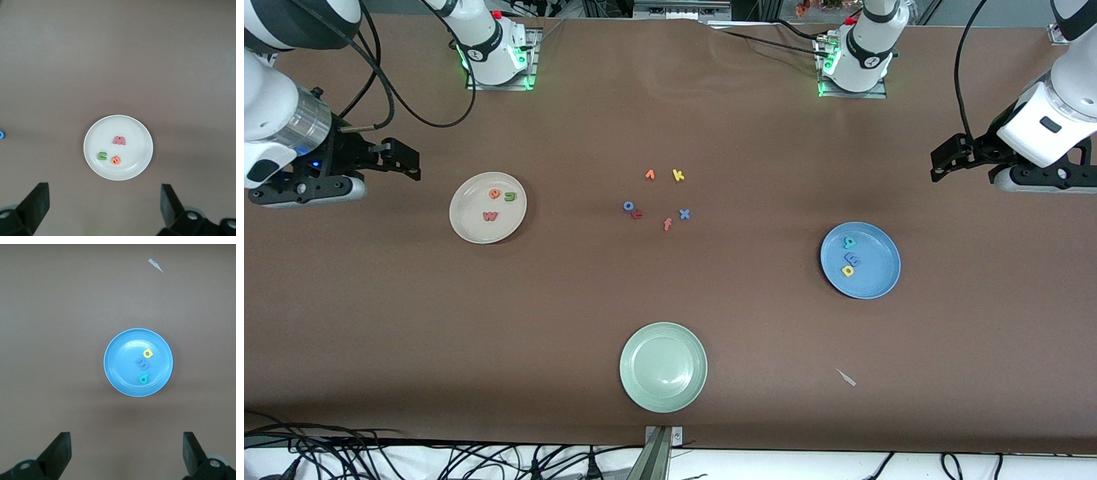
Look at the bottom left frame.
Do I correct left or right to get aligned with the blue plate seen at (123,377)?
left
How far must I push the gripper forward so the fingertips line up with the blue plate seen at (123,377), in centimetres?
40.1 centimetres
